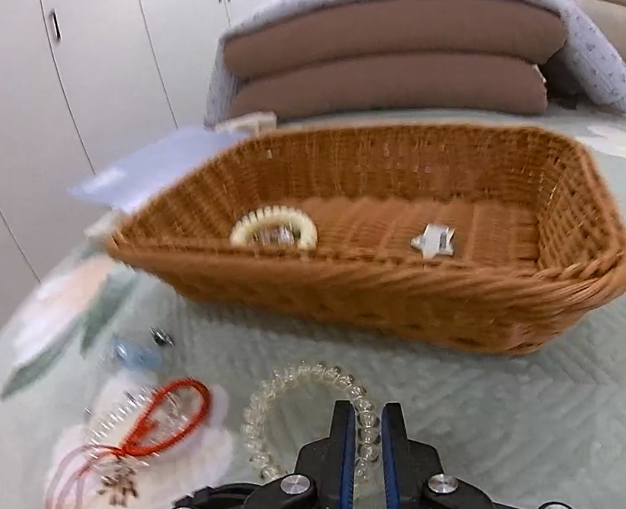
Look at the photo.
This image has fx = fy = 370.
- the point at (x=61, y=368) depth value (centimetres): 23
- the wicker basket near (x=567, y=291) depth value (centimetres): 9
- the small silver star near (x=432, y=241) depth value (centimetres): 19
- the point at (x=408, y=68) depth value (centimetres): 56
